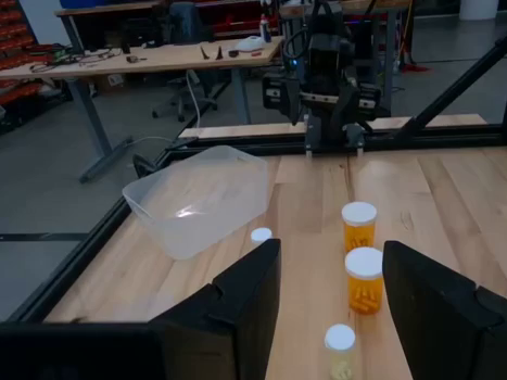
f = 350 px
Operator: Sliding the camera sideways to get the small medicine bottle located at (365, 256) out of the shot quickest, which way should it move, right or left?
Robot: left
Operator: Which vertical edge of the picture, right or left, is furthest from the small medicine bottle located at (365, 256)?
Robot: left
